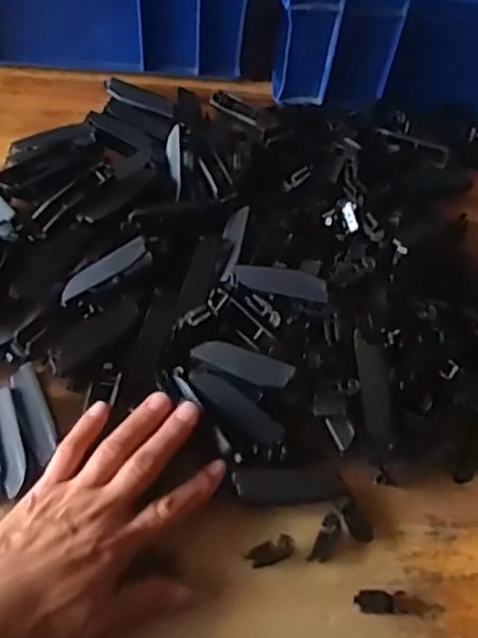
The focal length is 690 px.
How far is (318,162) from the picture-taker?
536 mm

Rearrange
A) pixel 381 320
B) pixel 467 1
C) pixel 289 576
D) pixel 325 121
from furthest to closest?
1. pixel 325 121
2. pixel 467 1
3. pixel 381 320
4. pixel 289 576

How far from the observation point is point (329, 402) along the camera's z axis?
1.453 feet

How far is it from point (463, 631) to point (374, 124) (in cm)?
38.3

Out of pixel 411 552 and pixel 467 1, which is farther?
pixel 467 1

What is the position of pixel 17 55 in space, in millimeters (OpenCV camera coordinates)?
(-199, -239, 604)

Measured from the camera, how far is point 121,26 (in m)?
0.567

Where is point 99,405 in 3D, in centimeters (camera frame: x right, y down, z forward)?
(-8.5, 5.1, 42.8)

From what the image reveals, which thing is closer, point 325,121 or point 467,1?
point 467,1

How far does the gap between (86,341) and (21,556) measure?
0.136 meters

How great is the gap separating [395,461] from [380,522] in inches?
1.47

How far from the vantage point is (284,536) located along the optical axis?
16.35 inches

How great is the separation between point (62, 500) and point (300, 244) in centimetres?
23.5

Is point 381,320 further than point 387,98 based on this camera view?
No

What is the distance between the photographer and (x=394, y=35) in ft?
1.752

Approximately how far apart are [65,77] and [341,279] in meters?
0.321

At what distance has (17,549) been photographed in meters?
0.371

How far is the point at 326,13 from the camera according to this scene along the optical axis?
20.55 inches

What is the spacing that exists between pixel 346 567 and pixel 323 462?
0.061 metres

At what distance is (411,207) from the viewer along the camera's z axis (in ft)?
1.735

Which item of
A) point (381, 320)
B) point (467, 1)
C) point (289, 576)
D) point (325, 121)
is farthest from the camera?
point (325, 121)

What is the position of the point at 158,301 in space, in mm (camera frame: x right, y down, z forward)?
(-54, -13, 461)

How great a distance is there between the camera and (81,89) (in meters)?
0.589
